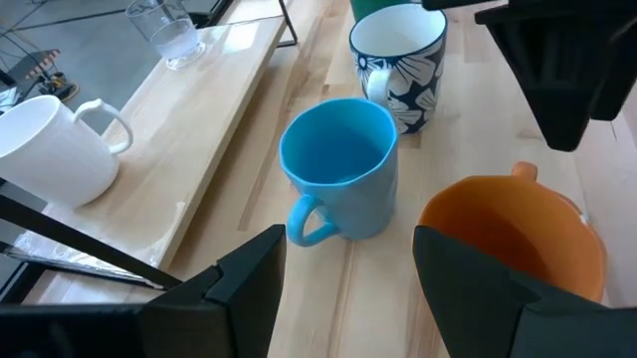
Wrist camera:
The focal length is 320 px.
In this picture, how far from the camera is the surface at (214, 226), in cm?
~34.2 centimetres

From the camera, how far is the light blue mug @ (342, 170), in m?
~0.313 metres

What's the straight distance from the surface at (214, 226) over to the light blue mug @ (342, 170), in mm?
~149 millimetres

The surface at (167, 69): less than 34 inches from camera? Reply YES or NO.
YES

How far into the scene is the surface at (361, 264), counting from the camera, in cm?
~27.7 centimetres

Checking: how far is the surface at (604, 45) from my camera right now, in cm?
~11.8 centimetres

